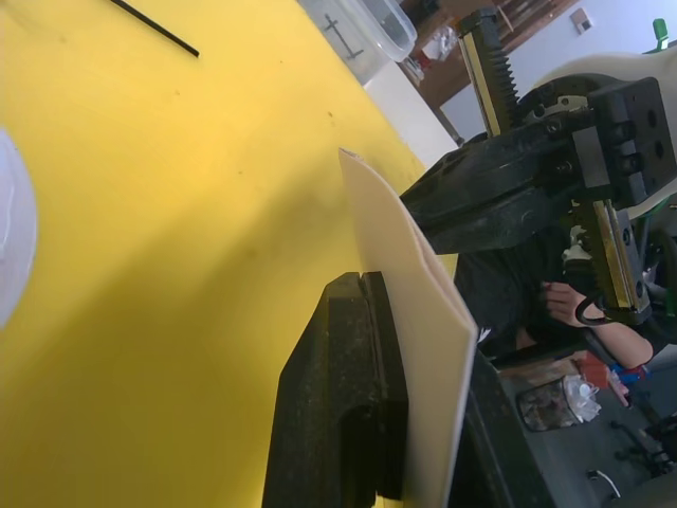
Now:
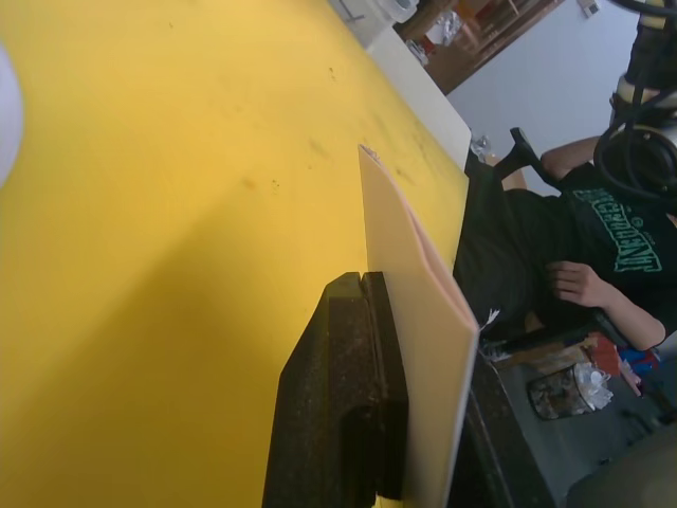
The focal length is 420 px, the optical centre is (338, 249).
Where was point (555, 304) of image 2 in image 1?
[545, 322]
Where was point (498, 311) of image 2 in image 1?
[489, 330]
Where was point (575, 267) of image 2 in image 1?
[565, 288]
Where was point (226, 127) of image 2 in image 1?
[228, 193]
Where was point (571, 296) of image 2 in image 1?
[561, 316]
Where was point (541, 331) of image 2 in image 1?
[530, 349]
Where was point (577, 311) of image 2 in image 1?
[566, 330]
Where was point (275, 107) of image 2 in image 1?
[275, 164]
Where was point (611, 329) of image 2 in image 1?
[600, 348]
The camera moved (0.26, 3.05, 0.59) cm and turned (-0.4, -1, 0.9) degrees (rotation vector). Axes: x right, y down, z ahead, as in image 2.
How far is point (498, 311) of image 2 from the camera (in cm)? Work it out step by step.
Match in image 1: (489, 330)
Lens distortion: small
Without the rotation = (489, 330) rotated by (0.4, 1, -0.9) degrees = (498, 325)
Disparity in y = 325 - 311 = 14 px
Pixels from centre = 325 - 249 = 76 px
Depth = (focal length * move down - pixels from centre * move ahead) / disparity = (420 * 3.05 - 76 * 0.59) / 14 = (1281 - 44.84) / 14 = 1236.16 / 14 = 88.3 cm
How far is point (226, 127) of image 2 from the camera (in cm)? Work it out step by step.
Match in image 1: (228, 193)
Lens distortion: small
Without the rotation = (228, 193) rotated by (0.4, 1, -0.9) degrees = (235, 192)
Disparity in y = 192 - 127 = 65 px
Pixels from centre = 192 - 249 = -57 px
Depth = (focal length * move down - pixels from centre * move ahead) / disparity = (420 * 3.05 - (-57) * 0.59) / 65 = (1281 - (-33.63)) / 65 = 1314.63 / 65 = 20.2 cm
